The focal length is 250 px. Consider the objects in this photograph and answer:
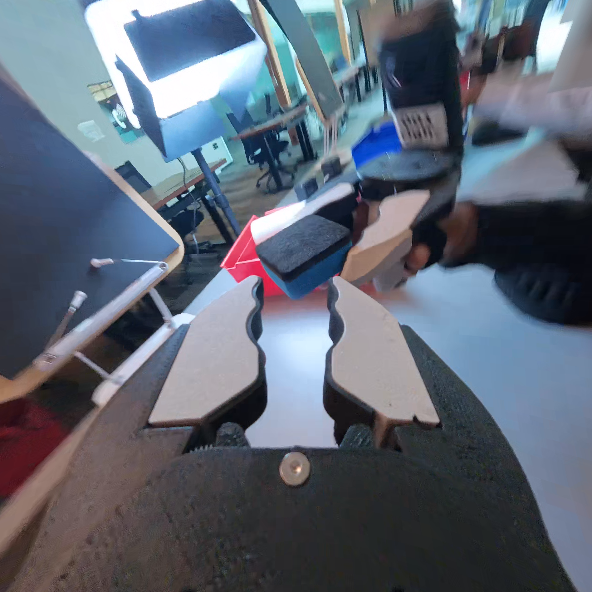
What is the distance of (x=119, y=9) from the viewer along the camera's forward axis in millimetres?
314

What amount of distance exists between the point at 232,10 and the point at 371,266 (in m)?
0.47

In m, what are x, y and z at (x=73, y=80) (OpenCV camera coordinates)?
(-3.145, -3.039, 3.581)

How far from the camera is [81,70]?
3.64 meters

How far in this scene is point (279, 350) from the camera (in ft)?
1.38

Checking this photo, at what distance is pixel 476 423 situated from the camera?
6.2 centimetres

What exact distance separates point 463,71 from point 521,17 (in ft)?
7.81

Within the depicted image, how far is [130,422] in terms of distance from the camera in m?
0.06

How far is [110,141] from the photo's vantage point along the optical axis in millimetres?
4028

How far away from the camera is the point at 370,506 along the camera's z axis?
4.5 centimetres

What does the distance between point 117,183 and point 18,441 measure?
4.879ft

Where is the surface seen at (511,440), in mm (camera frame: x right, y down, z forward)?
(208, 140, 241)

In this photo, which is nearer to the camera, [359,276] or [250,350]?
[250,350]

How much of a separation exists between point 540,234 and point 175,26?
50.3 centimetres

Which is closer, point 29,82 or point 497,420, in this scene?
point 497,420

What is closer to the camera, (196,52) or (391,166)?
(391,166)

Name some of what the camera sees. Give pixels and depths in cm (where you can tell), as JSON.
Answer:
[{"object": "blue bin", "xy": [373, 146], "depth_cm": 73.6}, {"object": "eraser", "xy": [305, 247], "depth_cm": 15.1}, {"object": "red bin", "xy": [243, 256]}]

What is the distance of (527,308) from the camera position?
31.7 centimetres
